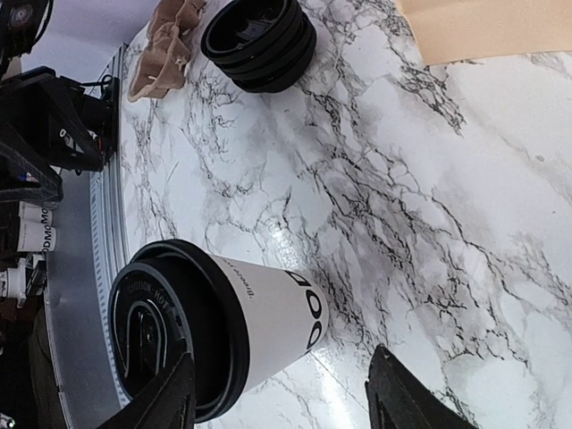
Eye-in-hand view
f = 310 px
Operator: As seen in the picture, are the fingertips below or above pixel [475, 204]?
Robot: Below.
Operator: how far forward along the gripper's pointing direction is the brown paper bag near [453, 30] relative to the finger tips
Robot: 120 mm.
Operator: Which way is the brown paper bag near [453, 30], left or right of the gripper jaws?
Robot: Right.
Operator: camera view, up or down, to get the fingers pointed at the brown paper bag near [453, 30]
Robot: Up.
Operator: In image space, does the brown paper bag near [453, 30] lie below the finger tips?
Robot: No.
